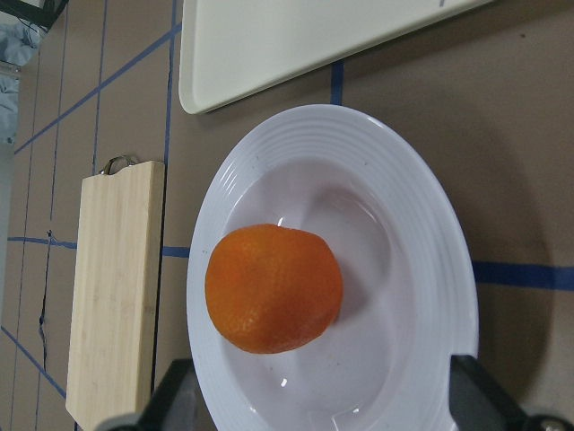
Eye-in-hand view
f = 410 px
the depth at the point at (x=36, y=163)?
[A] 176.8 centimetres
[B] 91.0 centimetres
[B] 91.0 centimetres
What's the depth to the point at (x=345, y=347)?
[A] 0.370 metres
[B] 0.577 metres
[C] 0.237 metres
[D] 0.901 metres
[C] 0.237 metres
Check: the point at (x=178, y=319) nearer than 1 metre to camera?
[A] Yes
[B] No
[A] Yes
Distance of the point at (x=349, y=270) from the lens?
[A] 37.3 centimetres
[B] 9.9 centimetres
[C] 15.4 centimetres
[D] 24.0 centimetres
[D] 24.0 centimetres
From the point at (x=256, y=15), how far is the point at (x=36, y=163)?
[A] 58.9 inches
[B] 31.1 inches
[B] 31.1 inches
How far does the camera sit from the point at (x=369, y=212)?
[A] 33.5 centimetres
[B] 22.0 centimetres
[B] 22.0 centimetres
